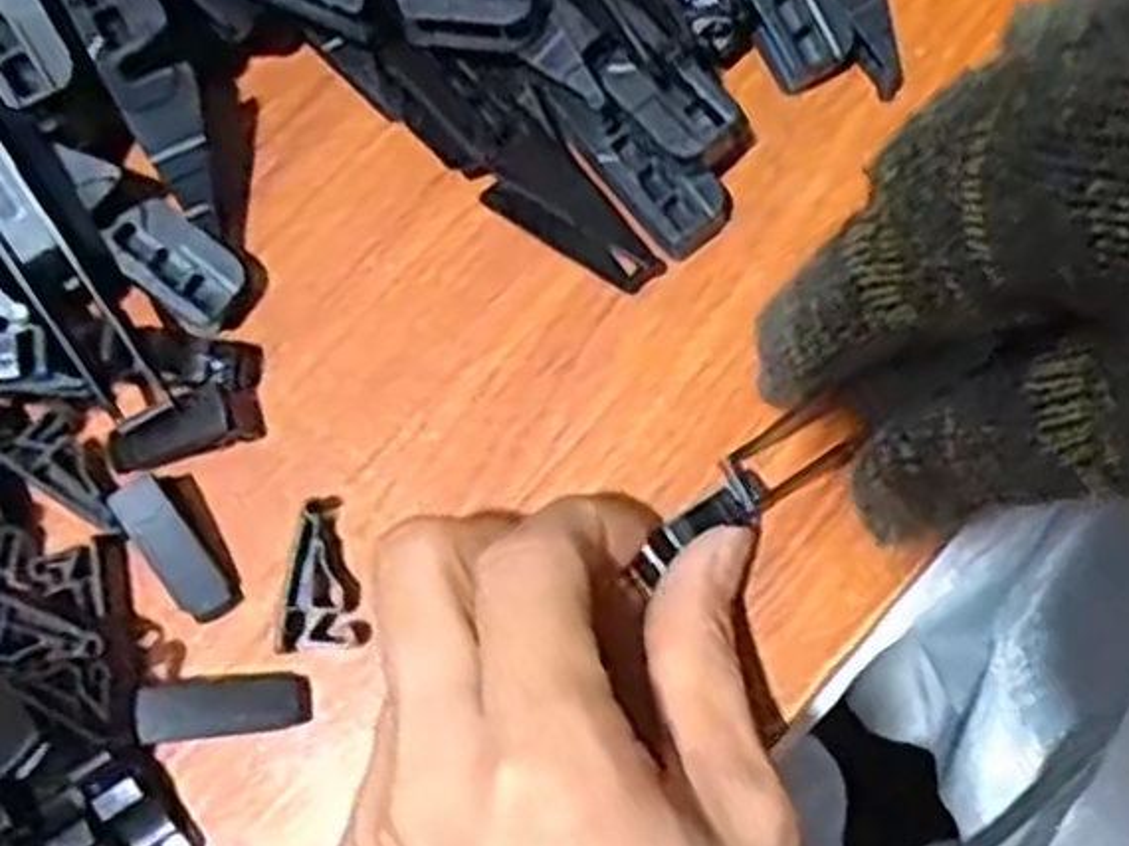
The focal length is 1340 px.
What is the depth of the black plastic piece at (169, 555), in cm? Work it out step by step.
Edges: (135, 476), (221, 618)
True span ≈ 3.3 cm
Apparent span = √((221 − 135)² + (618 − 476)²) = 166 px
Depth = focal length × true span / apparent span = 1340 × 3.3 / 166 = 26.6 cm
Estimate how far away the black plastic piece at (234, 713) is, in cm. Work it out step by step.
Edges: (134, 717), (312, 696)
True span ≈ 3.5 cm
Apparent span = √((312 − 134)² + (717 − 696)²) = 179 px
Depth = focal length × true span / apparent span = 1340 × 3.5 / 179 = 26.2 cm
